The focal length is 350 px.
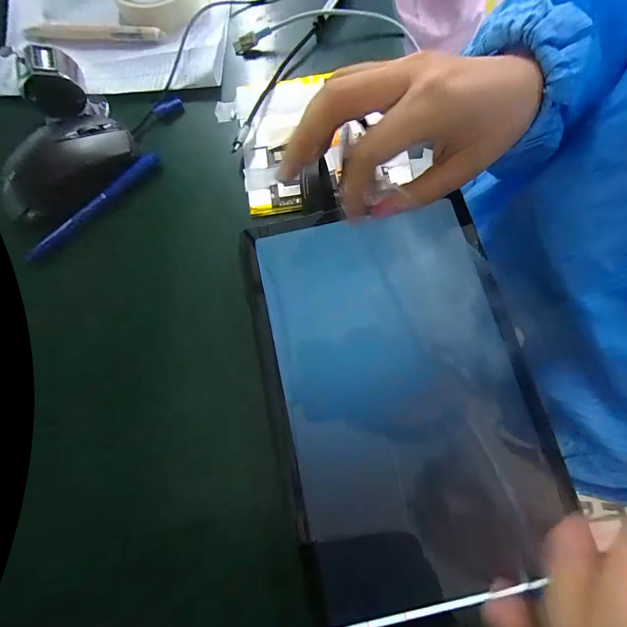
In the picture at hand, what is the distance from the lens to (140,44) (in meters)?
0.318

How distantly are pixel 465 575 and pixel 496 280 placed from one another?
211mm

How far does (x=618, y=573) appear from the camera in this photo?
0.328 ft

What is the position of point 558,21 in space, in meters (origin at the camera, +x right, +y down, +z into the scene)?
(0.122, -0.146, 0.173)

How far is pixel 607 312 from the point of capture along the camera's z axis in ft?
0.661

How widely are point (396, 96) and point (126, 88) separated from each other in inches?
10.54

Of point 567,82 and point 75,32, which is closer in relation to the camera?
point 567,82

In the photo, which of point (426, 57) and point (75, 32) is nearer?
point (426, 57)

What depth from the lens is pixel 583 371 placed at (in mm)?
219

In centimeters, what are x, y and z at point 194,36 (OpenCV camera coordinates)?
(-10.6, -24.8, 31.0)

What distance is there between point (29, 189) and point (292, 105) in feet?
0.710

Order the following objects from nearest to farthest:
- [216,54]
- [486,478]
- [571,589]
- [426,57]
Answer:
[571,589] → [426,57] → [486,478] → [216,54]

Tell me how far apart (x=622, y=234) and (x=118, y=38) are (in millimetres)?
427

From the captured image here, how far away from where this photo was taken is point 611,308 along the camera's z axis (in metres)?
0.199

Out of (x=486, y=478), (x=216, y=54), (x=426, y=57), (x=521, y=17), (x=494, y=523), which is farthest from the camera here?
(x=216, y=54)

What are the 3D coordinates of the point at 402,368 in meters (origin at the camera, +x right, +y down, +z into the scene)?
(0.104, 0.064, 0.401)

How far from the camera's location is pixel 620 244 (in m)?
0.191

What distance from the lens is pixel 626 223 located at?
187mm

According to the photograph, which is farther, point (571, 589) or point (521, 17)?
point (521, 17)

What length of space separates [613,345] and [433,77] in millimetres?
178

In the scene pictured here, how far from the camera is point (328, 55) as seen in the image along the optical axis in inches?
12.61

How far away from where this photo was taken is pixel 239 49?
315mm

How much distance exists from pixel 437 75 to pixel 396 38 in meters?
0.216
